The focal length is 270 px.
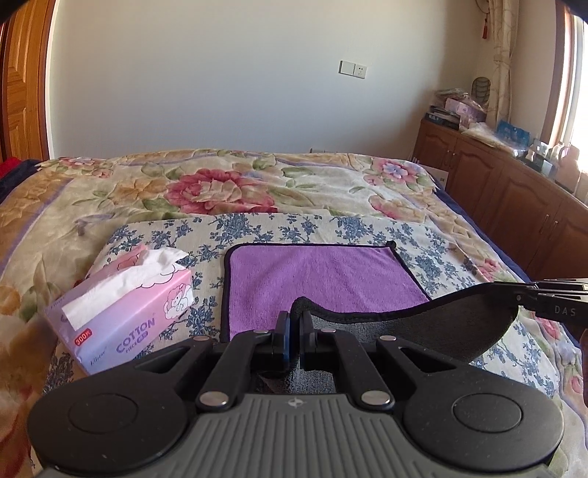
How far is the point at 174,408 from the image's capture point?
0.053 m

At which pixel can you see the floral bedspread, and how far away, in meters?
(221, 188), 0.655 meters

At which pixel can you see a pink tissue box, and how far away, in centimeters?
(125,313), 20.8 centimeters

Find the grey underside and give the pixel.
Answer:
(441,327)

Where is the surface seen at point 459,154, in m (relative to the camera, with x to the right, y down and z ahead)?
(0.967, -0.593, 1.342)

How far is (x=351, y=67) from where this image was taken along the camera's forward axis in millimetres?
1355

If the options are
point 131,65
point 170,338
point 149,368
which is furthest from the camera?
point 131,65

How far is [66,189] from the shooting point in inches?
19.51

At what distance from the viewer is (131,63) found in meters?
1.052

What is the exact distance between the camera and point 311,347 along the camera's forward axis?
0.100 metres

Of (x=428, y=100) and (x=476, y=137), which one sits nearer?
(x=476, y=137)

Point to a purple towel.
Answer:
(323, 279)

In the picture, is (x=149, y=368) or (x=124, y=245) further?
(x=124, y=245)

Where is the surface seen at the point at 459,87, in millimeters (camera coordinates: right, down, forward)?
(1222, -1252, 1489)

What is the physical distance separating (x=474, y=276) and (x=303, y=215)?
36.5cm

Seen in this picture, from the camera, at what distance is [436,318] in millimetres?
219

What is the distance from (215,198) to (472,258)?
2.046 ft

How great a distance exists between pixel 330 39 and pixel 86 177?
4.783 ft

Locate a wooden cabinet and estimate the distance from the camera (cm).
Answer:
(515, 199), 100.1 cm

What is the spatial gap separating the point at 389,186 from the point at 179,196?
25.23 inches

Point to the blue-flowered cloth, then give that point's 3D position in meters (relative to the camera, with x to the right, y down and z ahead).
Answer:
[368, 228], at (0.144, -0.053, 0.539)

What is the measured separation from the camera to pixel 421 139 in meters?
1.666

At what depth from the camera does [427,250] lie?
1.669 ft
